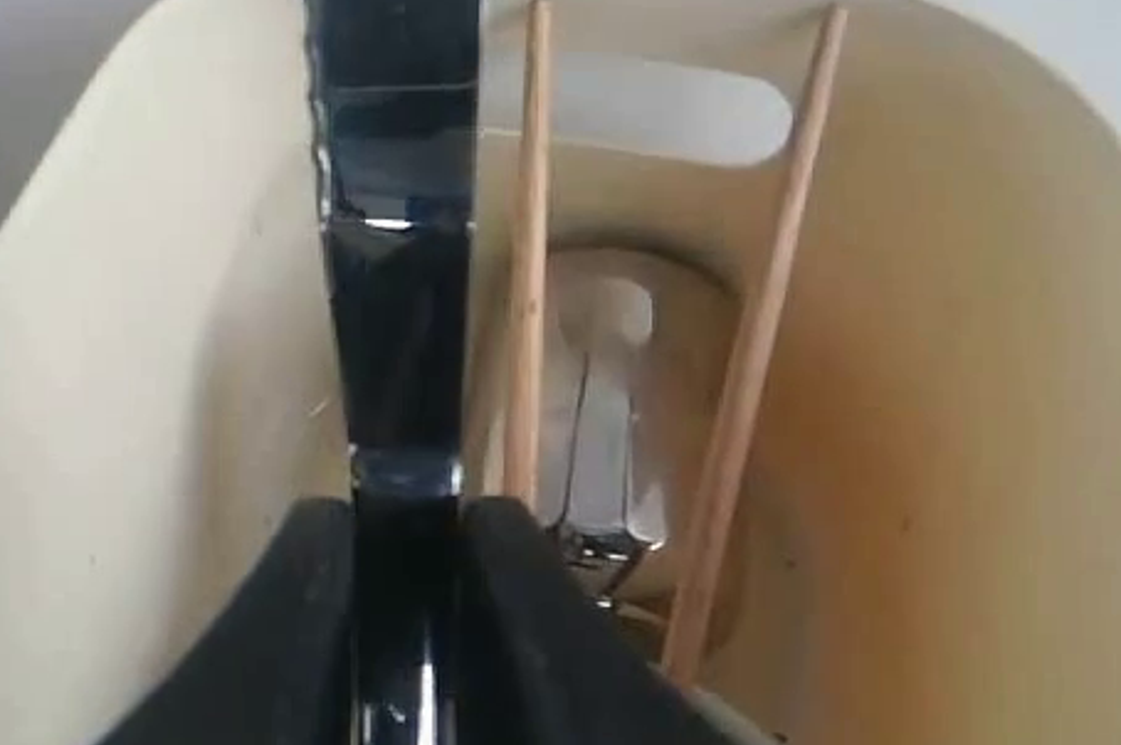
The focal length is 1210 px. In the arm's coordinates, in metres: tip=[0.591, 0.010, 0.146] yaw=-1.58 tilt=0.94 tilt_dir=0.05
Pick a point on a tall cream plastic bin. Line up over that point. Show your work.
Tall cream plastic bin: pixel (85, 373)
Spot straight below the gripper: (415, 592)
Error right in the picture ≈ -0.064 m
Error up in the picture ≈ 0.065 m
Picture right, in the arm's axes = (cos(yaw), sin(yaw)) = (cos(-1.58), sin(-1.58)) = (-0.009, -1.000)
Picture up, in the arm's axes = (-sin(yaw), cos(yaw)) = (1.000, -0.009)
Move = error right × picture right + error up × picture up = -0.064 × (-0.009, -1.000) + 0.065 × (1.000, -0.009) = (0.066, 0.063) m
Goal = tip + move = (0.591, 0.010) + (0.066, 0.063) = (0.657, 0.073) m
Length of the move = √(0.066² + 0.063²) = 0.091 m
Lined up already (within 0.02 m)? 0.091 ≥ 0.02, so no
